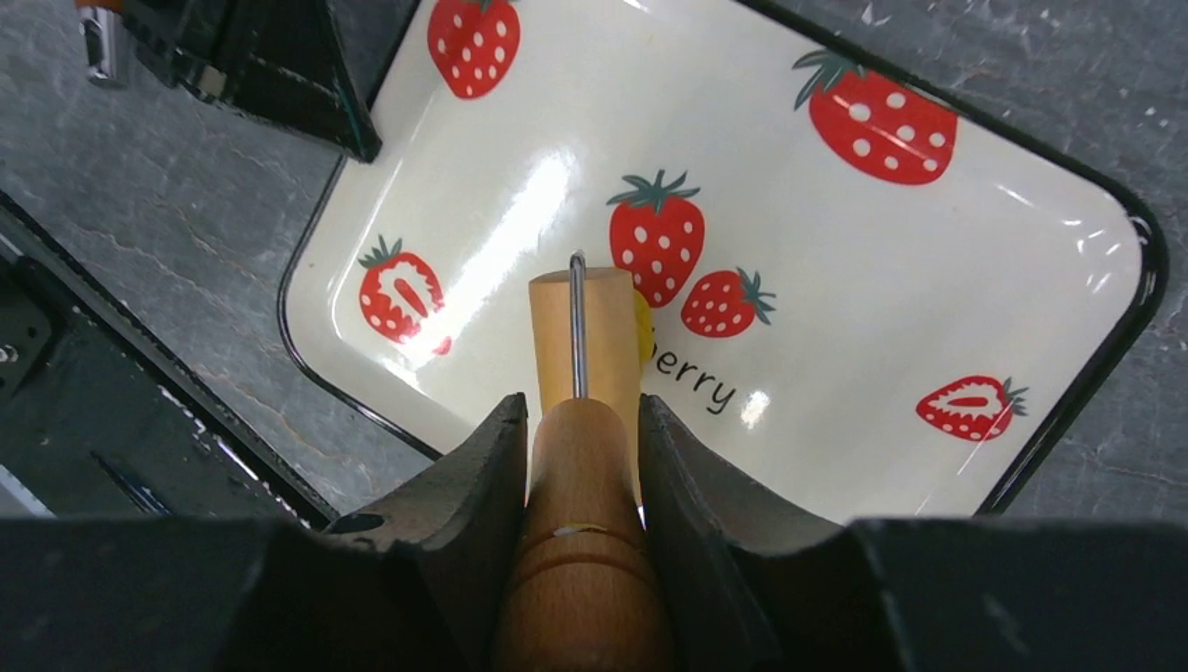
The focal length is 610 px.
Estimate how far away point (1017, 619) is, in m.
0.031
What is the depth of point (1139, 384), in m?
0.269
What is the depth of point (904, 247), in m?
0.277
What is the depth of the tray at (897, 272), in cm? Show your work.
True span: about 38.4 cm
Edges: (334, 184), (1147, 321)
Span in pixels = sqrt((1147 - 334)^2 + (321 - 184)^2) = 824 px
Depth = focal length * true span / span in pixels = 610 * 38.4 / 824 = 28.4 cm
